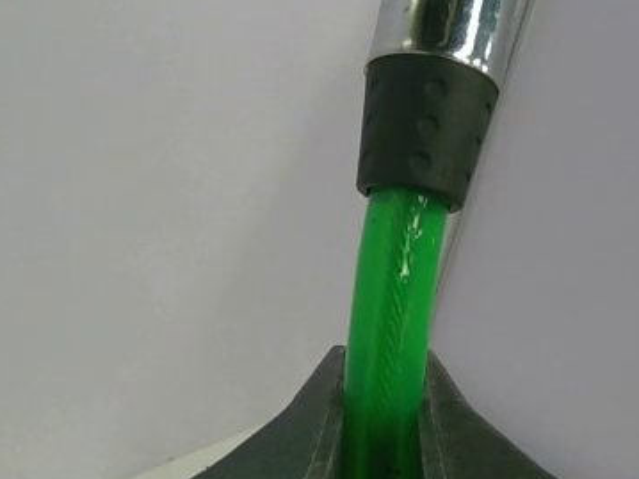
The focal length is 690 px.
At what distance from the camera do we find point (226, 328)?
718mm

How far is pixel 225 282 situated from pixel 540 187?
39.6cm

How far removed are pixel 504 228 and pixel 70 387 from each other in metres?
0.531

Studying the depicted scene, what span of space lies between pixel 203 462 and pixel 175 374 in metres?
0.122

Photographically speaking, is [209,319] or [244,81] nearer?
[244,81]

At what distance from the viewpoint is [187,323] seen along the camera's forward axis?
677mm

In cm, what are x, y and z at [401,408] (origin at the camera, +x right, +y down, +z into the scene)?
(1.2, 2.6, 10.3)

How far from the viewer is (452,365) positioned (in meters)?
0.942

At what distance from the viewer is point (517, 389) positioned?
871mm

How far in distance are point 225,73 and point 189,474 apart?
1.357ft

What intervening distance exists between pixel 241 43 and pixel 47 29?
0.159 meters

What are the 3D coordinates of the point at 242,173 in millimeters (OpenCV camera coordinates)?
(-68, -59, 646)

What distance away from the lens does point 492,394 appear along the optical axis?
0.900 metres

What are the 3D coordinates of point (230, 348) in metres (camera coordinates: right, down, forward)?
(-0.092, 0.115, 0.736)

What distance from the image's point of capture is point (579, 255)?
0.792 meters

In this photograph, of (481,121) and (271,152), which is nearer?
(481,121)

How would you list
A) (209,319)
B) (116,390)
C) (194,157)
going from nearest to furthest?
(194,157) → (116,390) → (209,319)

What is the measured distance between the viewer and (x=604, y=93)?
75.1 cm

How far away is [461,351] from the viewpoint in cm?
93.0

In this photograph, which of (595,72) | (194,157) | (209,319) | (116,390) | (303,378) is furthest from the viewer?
(303,378)

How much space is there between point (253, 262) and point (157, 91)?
0.701 feet

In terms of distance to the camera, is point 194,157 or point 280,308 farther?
point 280,308

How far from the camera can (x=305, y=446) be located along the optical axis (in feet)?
0.299
